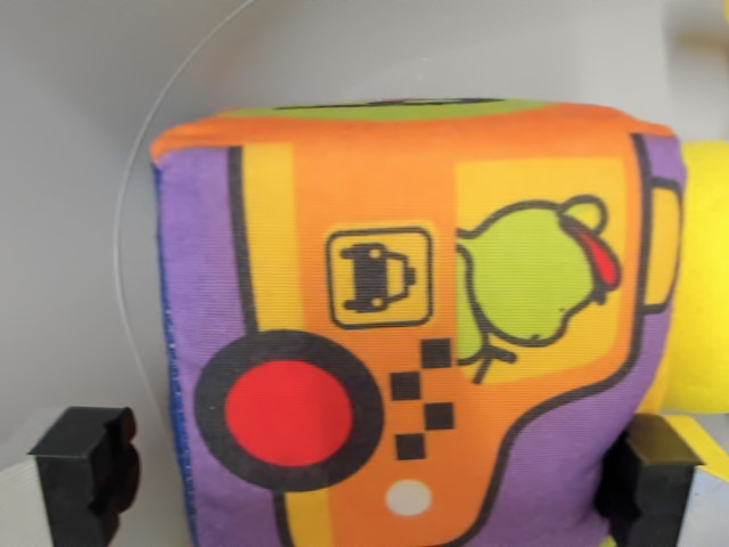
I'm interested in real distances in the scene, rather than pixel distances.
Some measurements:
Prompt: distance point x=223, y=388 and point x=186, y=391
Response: approx. 5 millimetres

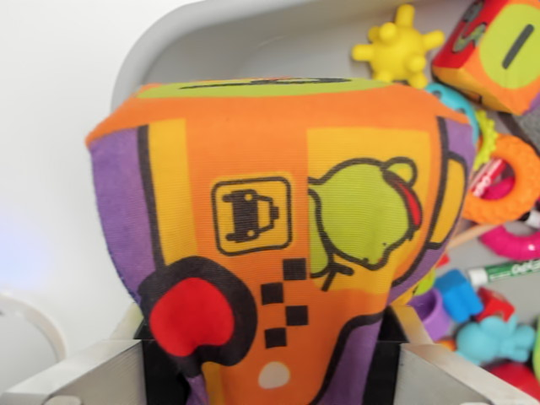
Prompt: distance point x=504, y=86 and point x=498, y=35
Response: approx. 41 millimetres

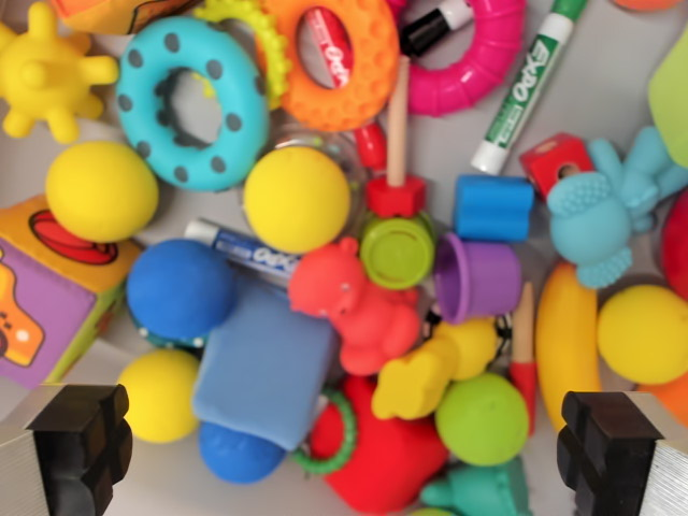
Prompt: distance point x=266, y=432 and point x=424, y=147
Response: approx. 200 millimetres

